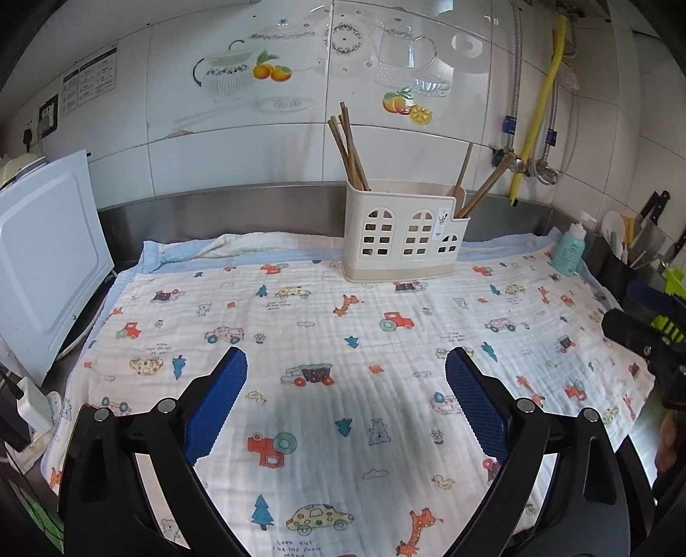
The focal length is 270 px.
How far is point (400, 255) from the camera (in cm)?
38.4
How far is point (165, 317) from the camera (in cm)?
30.0
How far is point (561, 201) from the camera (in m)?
0.54
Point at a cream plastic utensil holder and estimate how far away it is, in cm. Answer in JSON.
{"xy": [403, 232], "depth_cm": 36.1}
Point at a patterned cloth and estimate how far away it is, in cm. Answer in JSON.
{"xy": [346, 430], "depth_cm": 21.1}
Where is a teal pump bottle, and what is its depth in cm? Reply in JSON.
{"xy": [570, 248], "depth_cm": 44.8}
